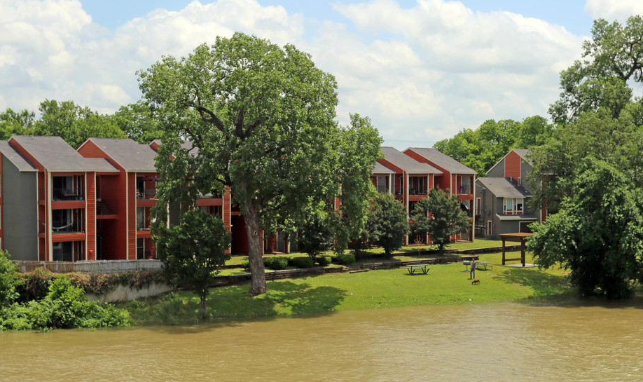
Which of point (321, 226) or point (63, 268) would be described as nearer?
point (63, 268)

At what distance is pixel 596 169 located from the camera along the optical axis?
4875 centimetres

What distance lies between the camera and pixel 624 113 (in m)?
63.0

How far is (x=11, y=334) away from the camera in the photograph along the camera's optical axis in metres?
37.7

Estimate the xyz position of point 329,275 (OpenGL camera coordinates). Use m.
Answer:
(0.64, -6.52, -52.64)

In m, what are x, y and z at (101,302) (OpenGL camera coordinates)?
(-13.28, -6.76, -41.89)

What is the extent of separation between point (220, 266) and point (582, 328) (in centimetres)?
2355

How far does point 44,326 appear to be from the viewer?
39.0 metres

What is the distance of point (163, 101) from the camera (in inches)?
1741

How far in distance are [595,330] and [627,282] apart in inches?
554

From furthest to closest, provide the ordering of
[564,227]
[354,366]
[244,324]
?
[564,227] > [244,324] > [354,366]

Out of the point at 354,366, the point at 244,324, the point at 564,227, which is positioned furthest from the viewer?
the point at 564,227

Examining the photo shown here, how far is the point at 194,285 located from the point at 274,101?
40.4 ft

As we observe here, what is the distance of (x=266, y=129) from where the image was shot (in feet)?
142

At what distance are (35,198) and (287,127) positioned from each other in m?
21.6

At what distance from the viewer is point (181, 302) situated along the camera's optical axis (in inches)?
1688

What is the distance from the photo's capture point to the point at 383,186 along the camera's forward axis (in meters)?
71.3

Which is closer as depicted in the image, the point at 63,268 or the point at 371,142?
the point at 63,268

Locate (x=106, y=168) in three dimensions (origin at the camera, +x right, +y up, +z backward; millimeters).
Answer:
(-16863, 1752, -54331)

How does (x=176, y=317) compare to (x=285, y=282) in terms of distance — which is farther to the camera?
(x=285, y=282)

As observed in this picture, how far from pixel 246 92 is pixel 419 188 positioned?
3462 centimetres

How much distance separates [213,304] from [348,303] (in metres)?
9.06

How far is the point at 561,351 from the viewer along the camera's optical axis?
3331 cm
